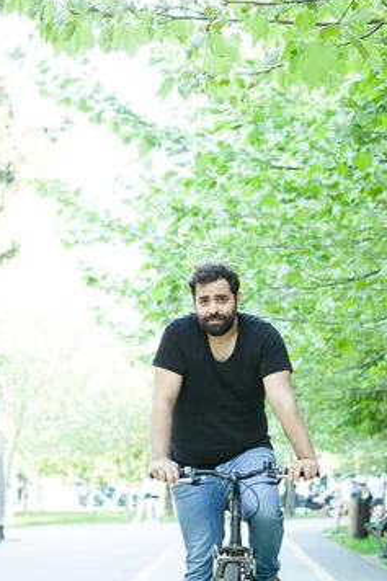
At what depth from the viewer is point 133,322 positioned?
925 inches

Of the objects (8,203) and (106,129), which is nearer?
(106,129)

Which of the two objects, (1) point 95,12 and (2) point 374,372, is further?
(2) point 374,372

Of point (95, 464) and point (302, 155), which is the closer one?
point (302, 155)

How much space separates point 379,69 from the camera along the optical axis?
34.0 ft

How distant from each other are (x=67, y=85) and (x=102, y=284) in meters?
4.61

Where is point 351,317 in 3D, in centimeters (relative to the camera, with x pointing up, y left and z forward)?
(-29, -173, 1488)

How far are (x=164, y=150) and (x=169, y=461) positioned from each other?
8639 millimetres

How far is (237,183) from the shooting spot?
1372 cm

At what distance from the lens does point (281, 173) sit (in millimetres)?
12986

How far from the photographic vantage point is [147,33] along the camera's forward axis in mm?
6940

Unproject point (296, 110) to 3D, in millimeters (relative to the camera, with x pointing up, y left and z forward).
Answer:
(1744, -995, 13190)

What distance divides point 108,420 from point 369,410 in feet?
106

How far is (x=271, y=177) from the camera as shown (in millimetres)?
12909

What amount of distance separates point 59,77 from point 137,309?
4.50m

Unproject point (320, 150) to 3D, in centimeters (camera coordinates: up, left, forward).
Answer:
(127, -116, 1237)

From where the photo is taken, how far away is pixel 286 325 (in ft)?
55.6

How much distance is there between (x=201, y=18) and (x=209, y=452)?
7.86ft

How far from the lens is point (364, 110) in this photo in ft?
37.7

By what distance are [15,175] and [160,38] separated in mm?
16424

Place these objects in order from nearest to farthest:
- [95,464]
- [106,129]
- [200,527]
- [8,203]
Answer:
1. [200,527]
2. [106,129]
3. [8,203]
4. [95,464]

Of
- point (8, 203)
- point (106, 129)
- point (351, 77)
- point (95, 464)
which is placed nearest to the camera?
point (351, 77)

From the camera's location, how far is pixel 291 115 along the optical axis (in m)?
13.1
